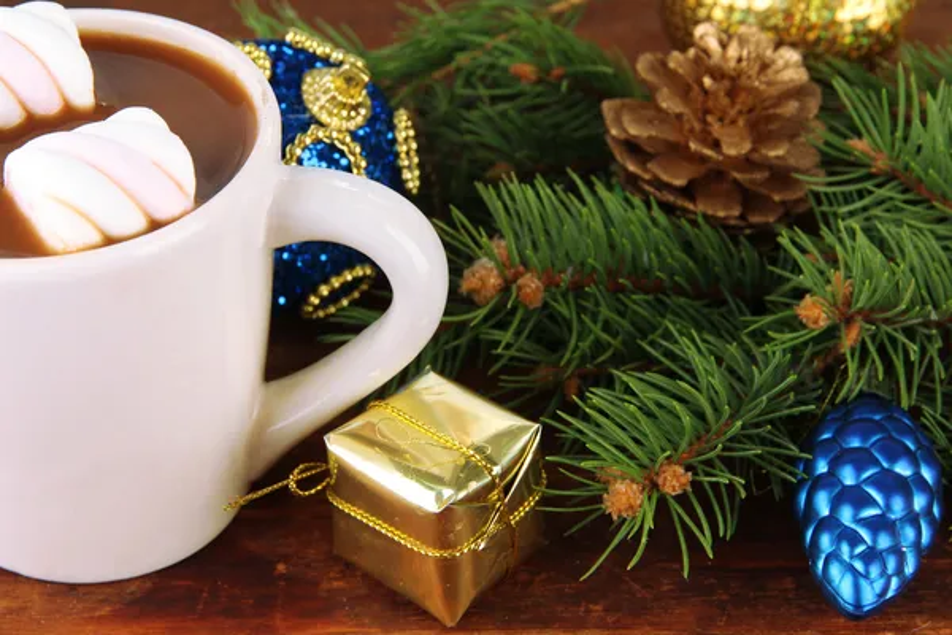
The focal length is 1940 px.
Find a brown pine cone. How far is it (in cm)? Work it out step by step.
Pixel: (721, 127)
Endpoints: (605, 121), (813, 130)
Apparent span = √((813 - 605)² + (130 - 121)²) = 208 px
Actual span ≈ 4.8 cm
Distance = focal length · actual span / apparent span = 1940 · 4.8 / 208 = 44.8 cm
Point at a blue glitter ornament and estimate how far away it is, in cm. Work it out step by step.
Pixel: (332, 142)
Endpoints: (326, 43), (335, 310)
Apparent span = √((335 - 326)² + (310 - 43)²) = 267 px
Actual span ≈ 6.2 cm
Distance = focal length · actual span / apparent span = 1940 · 6.2 / 267 = 45.0 cm
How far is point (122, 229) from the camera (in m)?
0.362
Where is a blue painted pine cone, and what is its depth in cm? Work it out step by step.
Pixel: (868, 504)
Endpoints: (859, 616), (876, 396)
Apparent span = √((876 - 859)² + (616 - 396)²) = 221 px
Actual span ≈ 4.5 cm
Distance = focal length · actual span / apparent span = 1940 · 4.5 / 221 = 39.5 cm
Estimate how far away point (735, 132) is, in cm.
43.9
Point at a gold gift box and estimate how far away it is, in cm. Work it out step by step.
Pixel: (437, 492)
Endpoints: (414, 381), (462, 613)
Apparent span = √((462 - 414)² + (613 - 381)²) = 237 px
Actual span ≈ 4.9 cm
Distance = focal length · actual span / apparent span = 1940 · 4.9 / 237 = 40.1 cm
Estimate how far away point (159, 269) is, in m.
0.359
